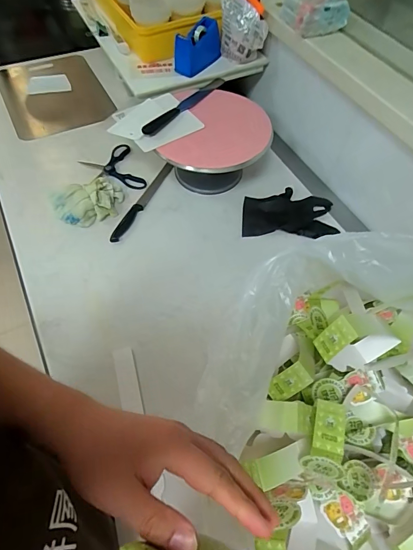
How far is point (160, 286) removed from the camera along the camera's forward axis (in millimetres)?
776

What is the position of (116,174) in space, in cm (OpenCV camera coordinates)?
(-23.1, -25.6, 90.6)

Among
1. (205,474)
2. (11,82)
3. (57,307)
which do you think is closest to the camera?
(205,474)

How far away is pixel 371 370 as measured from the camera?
0.538 m

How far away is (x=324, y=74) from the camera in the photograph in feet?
2.752

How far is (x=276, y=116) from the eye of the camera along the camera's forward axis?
3.419 feet

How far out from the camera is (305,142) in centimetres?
101.6

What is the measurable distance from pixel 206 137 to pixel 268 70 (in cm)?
36.4

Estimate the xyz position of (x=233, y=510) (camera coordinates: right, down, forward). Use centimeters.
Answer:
(1.8, 15.9, 24.0)

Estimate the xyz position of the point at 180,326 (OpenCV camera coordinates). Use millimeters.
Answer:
(-53, 105, 724)

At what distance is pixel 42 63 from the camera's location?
121.4 centimetres

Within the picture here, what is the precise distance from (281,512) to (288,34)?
937mm

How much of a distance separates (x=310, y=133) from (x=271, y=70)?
217 mm

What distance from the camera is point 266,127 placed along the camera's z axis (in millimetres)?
833

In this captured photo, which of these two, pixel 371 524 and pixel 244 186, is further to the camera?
pixel 244 186

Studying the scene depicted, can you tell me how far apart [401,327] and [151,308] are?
460mm

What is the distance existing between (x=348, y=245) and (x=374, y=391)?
0.745 ft

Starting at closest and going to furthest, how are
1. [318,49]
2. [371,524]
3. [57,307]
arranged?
[371,524] → [57,307] → [318,49]

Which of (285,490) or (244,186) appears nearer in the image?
(285,490)

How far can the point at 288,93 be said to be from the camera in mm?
974

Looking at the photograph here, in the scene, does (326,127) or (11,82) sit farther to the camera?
(11,82)

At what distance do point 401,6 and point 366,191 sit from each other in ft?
1.829

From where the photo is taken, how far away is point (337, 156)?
3.060 feet
